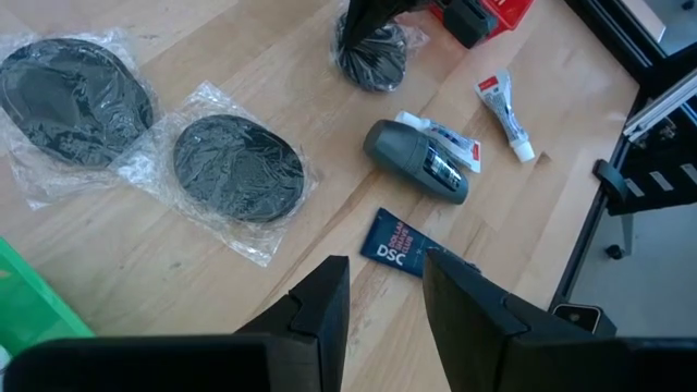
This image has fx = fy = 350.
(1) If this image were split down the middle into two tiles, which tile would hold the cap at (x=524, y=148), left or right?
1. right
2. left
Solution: 1. right
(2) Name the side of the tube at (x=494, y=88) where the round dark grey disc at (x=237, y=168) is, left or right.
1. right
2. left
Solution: 2. left
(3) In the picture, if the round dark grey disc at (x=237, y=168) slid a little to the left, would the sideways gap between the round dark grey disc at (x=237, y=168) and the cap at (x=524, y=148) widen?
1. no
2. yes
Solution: 2. yes
